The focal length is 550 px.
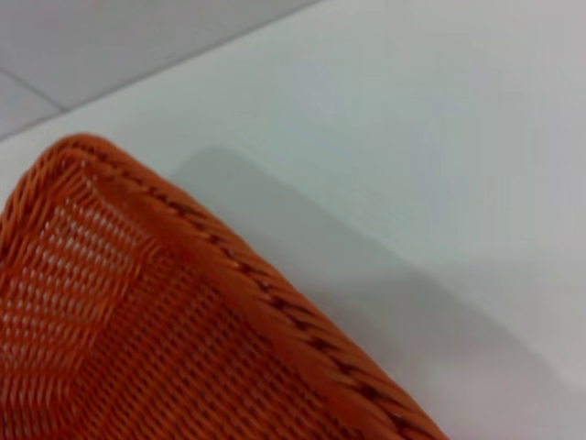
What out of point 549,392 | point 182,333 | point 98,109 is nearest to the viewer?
point 549,392

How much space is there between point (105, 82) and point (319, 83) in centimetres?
21.4

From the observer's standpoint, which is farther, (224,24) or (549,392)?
(224,24)

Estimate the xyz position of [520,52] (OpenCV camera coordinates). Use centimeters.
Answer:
(12.3, -9.4, 31.1)

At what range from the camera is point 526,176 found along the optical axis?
11.20 inches

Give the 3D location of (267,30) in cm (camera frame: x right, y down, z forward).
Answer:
(-2.4, -14.3, 41.7)

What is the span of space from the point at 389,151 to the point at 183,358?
17.4cm

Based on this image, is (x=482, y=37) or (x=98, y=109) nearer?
(x=482, y=37)

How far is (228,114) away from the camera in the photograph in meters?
0.407

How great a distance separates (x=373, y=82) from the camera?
353mm

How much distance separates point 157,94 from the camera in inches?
17.92

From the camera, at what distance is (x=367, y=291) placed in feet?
0.994

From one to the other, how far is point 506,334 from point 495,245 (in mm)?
44

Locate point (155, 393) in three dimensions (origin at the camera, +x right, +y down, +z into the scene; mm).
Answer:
(-85, 102, 331)

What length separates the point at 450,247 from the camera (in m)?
0.290

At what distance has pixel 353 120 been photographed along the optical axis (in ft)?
1.147

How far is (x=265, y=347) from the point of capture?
307mm

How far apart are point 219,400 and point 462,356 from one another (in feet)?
0.441

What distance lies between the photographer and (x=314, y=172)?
350 millimetres

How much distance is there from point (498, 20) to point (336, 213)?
146mm

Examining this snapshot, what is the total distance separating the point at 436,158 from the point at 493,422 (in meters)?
0.140

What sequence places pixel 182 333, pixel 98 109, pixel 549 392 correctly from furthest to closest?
pixel 98 109
pixel 182 333
pixel 549 392
